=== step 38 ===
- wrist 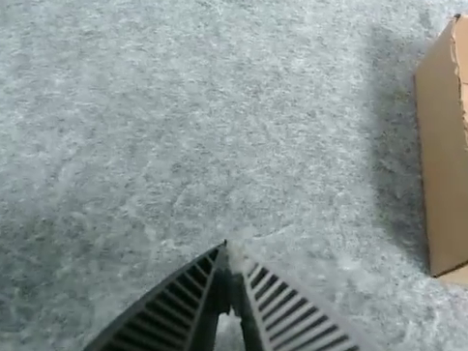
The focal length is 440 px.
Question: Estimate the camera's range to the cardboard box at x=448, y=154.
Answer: Its depth is about 23.3cm.

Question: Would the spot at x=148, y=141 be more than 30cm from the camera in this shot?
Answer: no

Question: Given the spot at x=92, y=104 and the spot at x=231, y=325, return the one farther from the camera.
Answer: the spot at x=92, y=104

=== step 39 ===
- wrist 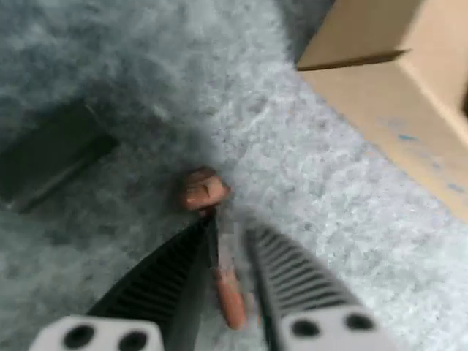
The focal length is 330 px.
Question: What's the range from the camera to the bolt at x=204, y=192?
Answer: 11.6cm from the camera.

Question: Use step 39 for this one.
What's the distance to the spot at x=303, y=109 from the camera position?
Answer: It's 13.8cm away.

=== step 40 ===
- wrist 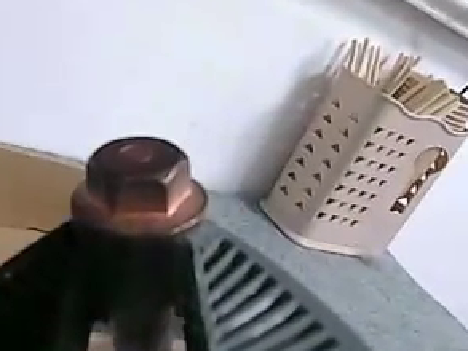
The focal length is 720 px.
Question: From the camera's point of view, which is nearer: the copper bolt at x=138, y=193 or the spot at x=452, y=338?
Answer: The copper bolt at x=138, y=193, by the look of it.

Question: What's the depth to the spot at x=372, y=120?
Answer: Maybe 62.9cm.

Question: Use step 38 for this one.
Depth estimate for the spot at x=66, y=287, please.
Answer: About 20.4cm from the camera.

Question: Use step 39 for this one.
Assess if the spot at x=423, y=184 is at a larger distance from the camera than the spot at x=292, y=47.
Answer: yes

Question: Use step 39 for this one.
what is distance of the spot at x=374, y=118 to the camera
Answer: About 12.9cm.

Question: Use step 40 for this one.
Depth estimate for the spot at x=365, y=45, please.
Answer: Roughly 66.8cm.

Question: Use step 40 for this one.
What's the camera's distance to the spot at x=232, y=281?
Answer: The spot at x=232, y=281 sits about 10.7cm away.

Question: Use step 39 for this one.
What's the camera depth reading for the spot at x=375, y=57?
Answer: 9.4cm from the camera.

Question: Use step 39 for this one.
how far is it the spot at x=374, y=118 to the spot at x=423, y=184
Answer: Roughly 6.8cm in a straight line.

